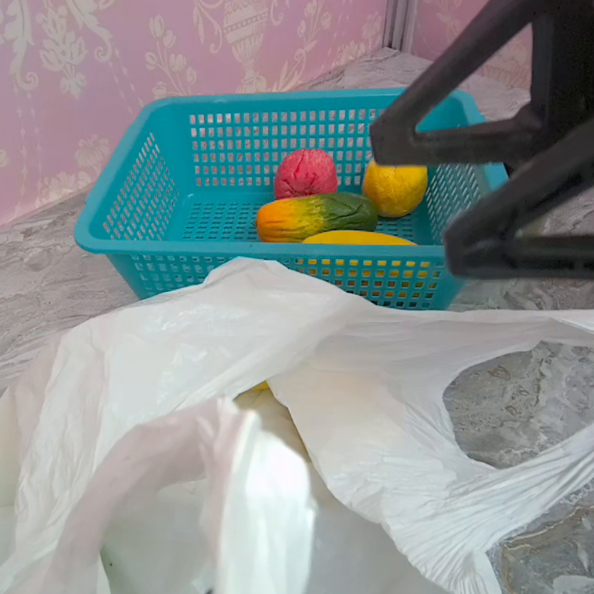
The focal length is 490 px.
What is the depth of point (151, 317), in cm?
24.1
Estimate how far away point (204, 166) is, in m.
0.600
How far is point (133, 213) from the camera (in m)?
0.497
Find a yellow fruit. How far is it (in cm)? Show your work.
Location: (393, 186)
Edges: (363, 187), (424, 194)
Size in pixels = sqrt((424 - 363)^2 + (194 - 187)^2) = 61 px
Real size ≈ 6.3 cm
Depth = focal length * real size / size in pixels = 490 * 6.3 / 61 = 50.6 cm
